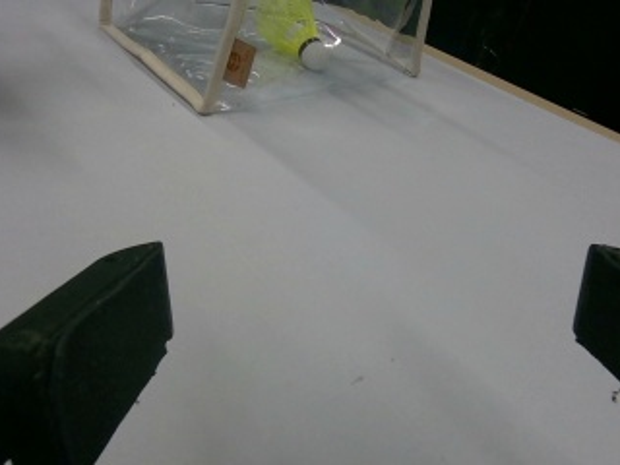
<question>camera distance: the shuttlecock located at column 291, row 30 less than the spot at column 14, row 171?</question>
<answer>no</answer>
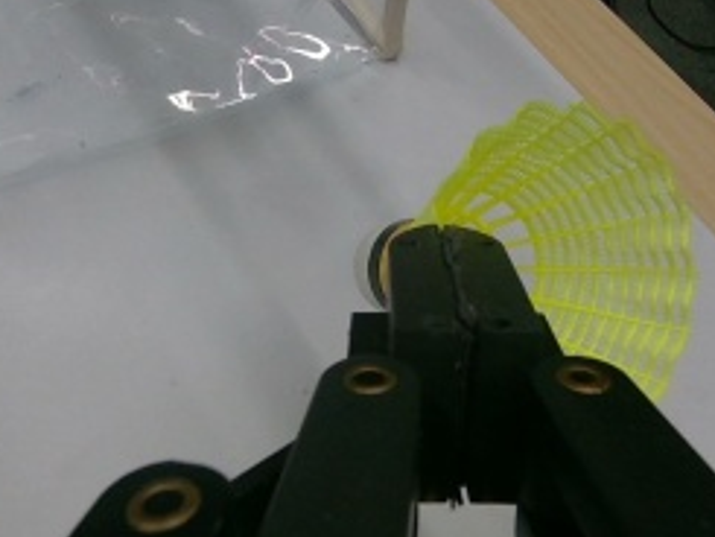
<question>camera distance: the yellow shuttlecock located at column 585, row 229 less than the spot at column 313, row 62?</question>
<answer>yes</answer>
